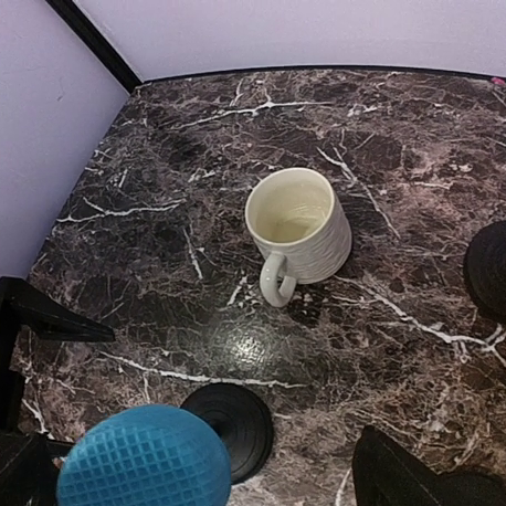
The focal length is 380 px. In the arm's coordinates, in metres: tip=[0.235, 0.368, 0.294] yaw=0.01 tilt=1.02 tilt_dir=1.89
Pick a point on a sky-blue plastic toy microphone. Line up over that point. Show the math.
Sky-blue plastic toy microphone: pixel (158, 466)
Going straight down, the gripper lands at: (204, 458)
Offset right in the image: about -0.002 m
Offset up in the image: about -0.002 m
Image right, in the arm's axes = (cos(yaw), sin(yaw)) = (cos(0.01), sin(0.01)) = (1.000, 0.010)
Image up, in the arm's axes = (-sin(yaw), cos(yaw)) = (-0.010, 1.000)
Move = offset right * image right + offset up * image up = -0.002 * (1.000, 0.010) + (-0.002) * (-0.010, 1.000) = (-0.002, -0.002) m
Target = tip + move = (0.235, 0.368) + (-0.002, -0.002) = (0.233, 0.366) m
Length of the move = sqrt((-0.002)^2 + (-0.002)^2) = 0.003 m
Lined up before the move (within 0.02 m)? 0.003 < 0.02, so yes
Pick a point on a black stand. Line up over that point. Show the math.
Black stand: pixel (236, 413)
Going straight down, the gripper lands at: (204, 458)
Offset right in the image: about -0.099 m (measured parallel to the ground, though from here the point appears right of the landing spot)
Offset up in the image: about 0.046 m
Image right, in the arm's axes = (cos(yaw), sin(yaw)) = (cos(0.01), sin(0.01)) = (1.000, 0.010)
Image up, in the arm's axes = (-sin(yaw), cos(yaw)) = (-0.010, 1.000)
Move = offset right * image right + offset up * image up = -0.099 * (1.000, 0.010) + 0.046 * (-0.010, 1.000) = (-0.099, 0.045) m
Target = tip + move = (0.235, 0.368) + (-0.099, 0.045) = (0.136, 0.413) m
Length of the move = sqrt((-0.099)^2 + 0.045^2) = 0.109 m
Lined up before the move (within 0.02 m)? 0.109 >= 0.02, so no
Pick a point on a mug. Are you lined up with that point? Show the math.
Mug: pixel (295, 218)
Going straight down, the gripper lands at: (204, 458)
Offset right in the image: about -0.009 m (measured parallel to the ground, though from here the point appears right of the landing spot)
Offset up in the image: about 0.238 m
Image right, in the arm's axes = (cos(yaw), sin(yaw)) = (cos(0.01), sin(0.01)) = (1.000, 0.010)
Image up, in the arm's axes = (-sin(yaw), cos(yaw)) = (-0.010, 1.000)
Move = offset right * image right + offset up * image up = -0.009 * (1.000, 0.010) + 0.238 * (-0.010, 1.000) = (-0.011, 0.238) m
Target = tip + move = (0.235, 0.368) + (-0.011, 0.238) = (0.224, 0.606) m
Length of the move = sqrt((-0.011)^2 + 0.238^2) = 0.238 m
Lined up (within 0.02 m)? 0.238 >= 0.02, so no
